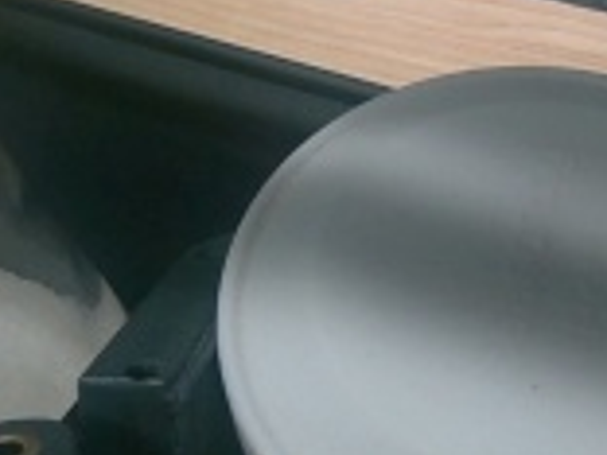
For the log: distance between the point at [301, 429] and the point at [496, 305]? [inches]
approximately 0.8 in
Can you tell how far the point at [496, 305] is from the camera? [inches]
approximately 2.8 in
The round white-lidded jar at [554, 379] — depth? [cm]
approximately 6.7 cm
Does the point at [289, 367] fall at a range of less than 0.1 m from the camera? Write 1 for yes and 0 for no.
1
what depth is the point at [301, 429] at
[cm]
approximately 6.8 cm
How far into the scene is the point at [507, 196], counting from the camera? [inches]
approximately 3.1 in
